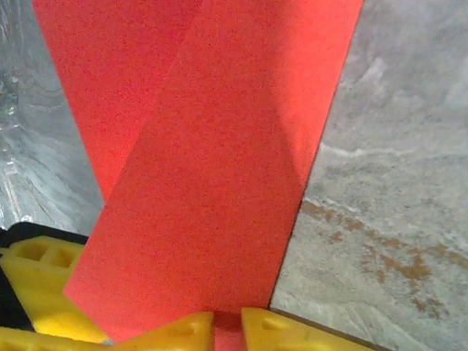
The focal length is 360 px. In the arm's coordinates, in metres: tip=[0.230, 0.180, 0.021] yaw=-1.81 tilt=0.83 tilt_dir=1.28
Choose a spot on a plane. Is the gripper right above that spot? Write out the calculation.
Plane: at (204, 154)
Going straight down, the gripper lands at: (232, 323)
Offset right in the picture ≈ -0.009 m
Offset up in the picture ≈ 0.045 m
Picture right, in the arm's axes = (cos(yaw), sin(yaw)) = (cos(-1.81), sin(-1.81)) = (-0.237, -0.972)
Picture up, in the arm's axes = (-sin(yaw), cos(yaw)) = (0.972, -0.237)
Move = offset right · picture right + offset up · picture up = -0.009 · (-0.237, -0.972) + 0.045 · (0.972, -0.237) = (0.046, -0.002) m
Target = tip + move = (0.230, 0.180) + (0.046, -0.002) = (0.276, 0.178) m
Length of the move = √(0.046² + (-0.002)²) = 0.046 m
Lined up (within 0.02 m)? 0.046 ≥ 0.02, so no
